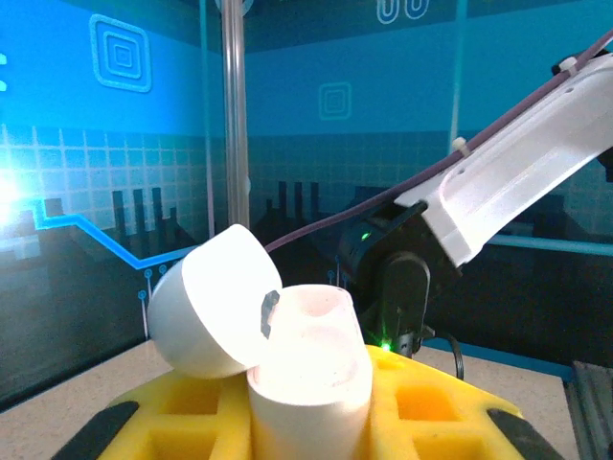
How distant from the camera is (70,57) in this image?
0.590 m

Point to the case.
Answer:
[311,368]

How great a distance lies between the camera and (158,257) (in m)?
0.770

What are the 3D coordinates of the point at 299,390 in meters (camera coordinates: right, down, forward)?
(-0.001, 0.026, 0.061)

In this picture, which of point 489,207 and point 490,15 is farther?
point 490,15

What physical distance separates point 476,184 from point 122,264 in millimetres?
651

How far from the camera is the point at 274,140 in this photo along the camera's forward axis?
87.8cm

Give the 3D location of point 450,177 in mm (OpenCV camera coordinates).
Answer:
(102, -37, 263)

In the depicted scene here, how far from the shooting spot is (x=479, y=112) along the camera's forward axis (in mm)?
664

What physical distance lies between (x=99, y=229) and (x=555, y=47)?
0.826m

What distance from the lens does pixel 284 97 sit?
2.779 feet

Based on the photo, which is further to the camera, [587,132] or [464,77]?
[464,77]

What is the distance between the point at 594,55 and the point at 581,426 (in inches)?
19.01

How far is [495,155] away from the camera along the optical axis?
0.832ft

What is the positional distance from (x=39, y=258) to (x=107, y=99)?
0.291m

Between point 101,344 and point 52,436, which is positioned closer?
point 52,436

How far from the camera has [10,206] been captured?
535 mm

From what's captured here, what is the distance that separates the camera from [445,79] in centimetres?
68.2
